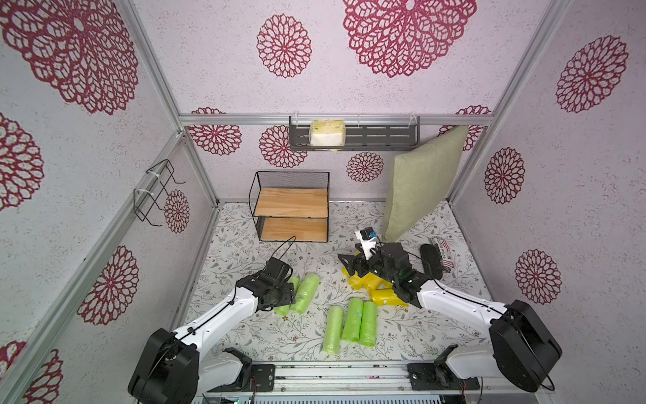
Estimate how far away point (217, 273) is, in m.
0.98
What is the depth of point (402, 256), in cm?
63.1
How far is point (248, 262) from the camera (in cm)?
102.2
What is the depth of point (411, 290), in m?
0.61
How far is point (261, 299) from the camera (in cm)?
59.5
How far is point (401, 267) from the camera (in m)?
0.64
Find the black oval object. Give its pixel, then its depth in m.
(433, 251), 1.024 m
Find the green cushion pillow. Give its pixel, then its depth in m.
(423, 174), 0.859 m
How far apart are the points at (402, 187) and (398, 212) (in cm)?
11.4
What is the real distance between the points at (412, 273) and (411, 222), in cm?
36.2
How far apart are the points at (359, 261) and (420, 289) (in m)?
0.19
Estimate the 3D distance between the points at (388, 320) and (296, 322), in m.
0.32
